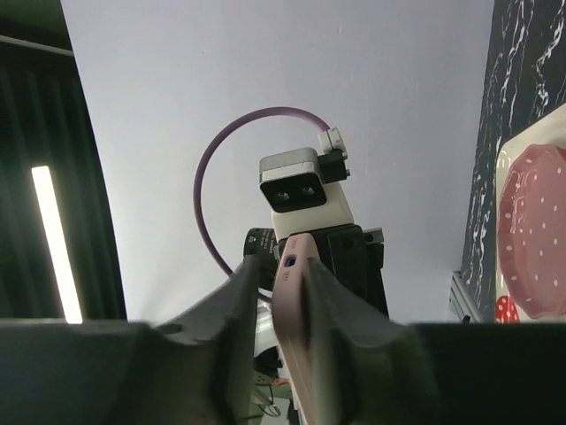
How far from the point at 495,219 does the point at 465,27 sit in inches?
14.62

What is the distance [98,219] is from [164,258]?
1639 millimetres

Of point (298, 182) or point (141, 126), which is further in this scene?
point (141, 126)

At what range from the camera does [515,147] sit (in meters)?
0.464

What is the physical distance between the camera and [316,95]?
75.0 cm

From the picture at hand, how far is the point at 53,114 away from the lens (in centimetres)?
201.9

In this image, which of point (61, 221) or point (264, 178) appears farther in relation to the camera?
point (61, 221)

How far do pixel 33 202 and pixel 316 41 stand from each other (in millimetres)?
1873

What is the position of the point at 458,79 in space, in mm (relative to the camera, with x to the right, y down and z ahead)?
(341, -271, 680)

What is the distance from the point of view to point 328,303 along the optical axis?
9.1 centimetres

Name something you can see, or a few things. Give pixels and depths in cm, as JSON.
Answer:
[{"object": "case", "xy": [296, 301], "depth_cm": 12.9}]

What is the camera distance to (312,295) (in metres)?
0.097

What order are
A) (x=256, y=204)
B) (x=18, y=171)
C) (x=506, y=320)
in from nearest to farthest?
(x=506, y=320) < (x=256, y=204) < (x=18, y=171)

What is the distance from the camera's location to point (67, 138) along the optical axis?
6.928ft

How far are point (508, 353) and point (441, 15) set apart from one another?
0.787 meters

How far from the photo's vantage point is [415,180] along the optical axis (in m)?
0.761

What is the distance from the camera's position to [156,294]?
1.030 meters

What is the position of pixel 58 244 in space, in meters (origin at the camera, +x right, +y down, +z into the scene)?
(-1.332, 0.167, 2.007)
